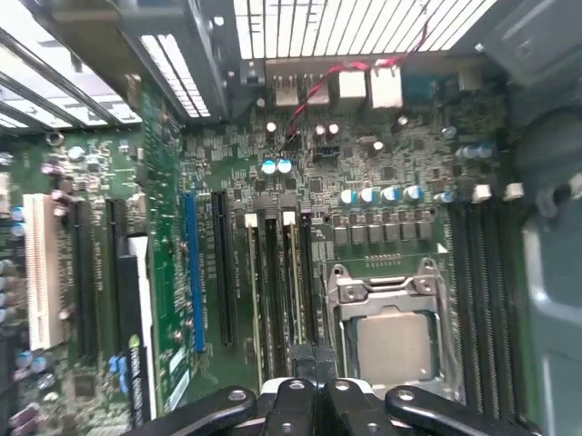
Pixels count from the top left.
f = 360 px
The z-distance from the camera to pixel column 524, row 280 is 0.226 m.
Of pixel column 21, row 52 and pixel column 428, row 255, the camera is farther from pixel column 428, row 255.
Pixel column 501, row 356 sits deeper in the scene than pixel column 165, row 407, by 0.074 m.
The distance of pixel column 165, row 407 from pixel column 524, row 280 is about 0.218 m.
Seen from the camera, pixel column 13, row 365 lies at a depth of 0.198 m.
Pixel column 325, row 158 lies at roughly 0.220 m from the camera.
